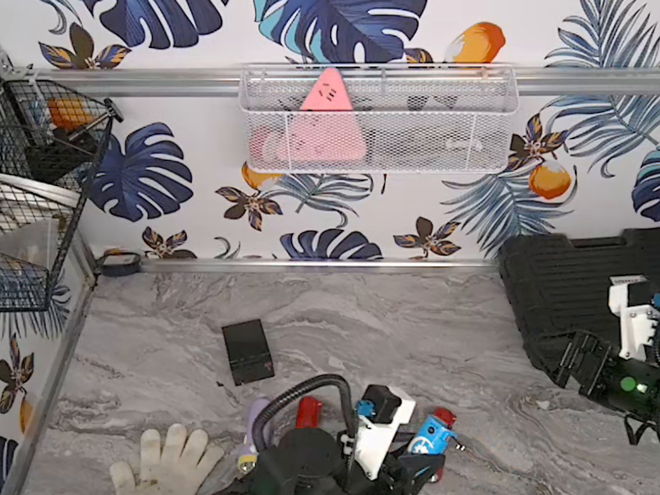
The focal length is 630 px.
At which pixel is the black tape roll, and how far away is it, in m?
(114, 262), 1.247 m
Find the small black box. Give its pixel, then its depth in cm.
(246, 343), 107.4 cm
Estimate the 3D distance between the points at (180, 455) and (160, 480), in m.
0.05
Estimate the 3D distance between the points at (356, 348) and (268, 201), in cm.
32.3
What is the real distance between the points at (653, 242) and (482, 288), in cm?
33.4
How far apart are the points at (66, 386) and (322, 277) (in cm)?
50.0
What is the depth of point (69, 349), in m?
1.17
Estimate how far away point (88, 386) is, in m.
1.07
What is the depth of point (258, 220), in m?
1.21
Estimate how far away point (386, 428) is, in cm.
62.8
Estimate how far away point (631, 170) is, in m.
1.11
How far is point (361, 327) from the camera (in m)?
1.15
